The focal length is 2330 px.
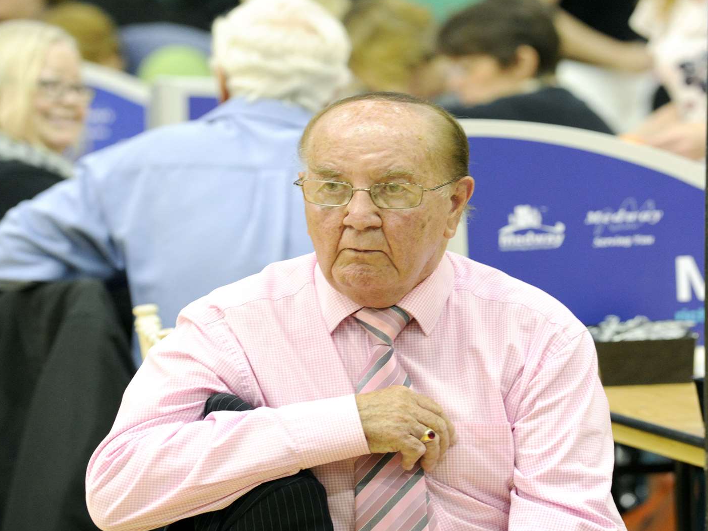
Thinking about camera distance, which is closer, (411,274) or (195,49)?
(411,274)

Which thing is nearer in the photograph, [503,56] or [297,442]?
[297,442]

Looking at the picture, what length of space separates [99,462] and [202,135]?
224 cm

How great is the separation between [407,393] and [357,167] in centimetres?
32

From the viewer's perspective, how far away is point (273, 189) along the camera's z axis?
5.41 metres

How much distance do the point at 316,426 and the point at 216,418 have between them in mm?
143

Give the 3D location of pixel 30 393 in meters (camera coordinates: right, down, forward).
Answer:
(-0.66, 0.26, 4.76)

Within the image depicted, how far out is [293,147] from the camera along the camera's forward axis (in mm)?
5523

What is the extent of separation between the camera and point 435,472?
10.9 feet

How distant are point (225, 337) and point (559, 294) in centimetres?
179

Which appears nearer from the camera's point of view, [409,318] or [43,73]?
[409,318]

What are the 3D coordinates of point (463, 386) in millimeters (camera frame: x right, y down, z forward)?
(159, 175, 3386)

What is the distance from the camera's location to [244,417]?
3151 millimetres

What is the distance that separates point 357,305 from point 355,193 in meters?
0.25

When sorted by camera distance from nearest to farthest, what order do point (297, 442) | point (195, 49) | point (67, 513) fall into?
point (297, 442) < point (67, 513) < point (195, 49)

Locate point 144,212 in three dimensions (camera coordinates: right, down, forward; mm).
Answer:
(-485, -123, 5384)

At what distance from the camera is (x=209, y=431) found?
10.3ft

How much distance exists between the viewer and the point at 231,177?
5.39 metres

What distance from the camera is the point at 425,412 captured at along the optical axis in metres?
3.21

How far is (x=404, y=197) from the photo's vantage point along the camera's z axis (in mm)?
3270

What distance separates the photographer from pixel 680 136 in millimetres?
5666

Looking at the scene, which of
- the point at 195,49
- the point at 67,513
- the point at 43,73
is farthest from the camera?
the point at 195,49

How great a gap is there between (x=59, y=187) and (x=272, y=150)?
1.82 ft
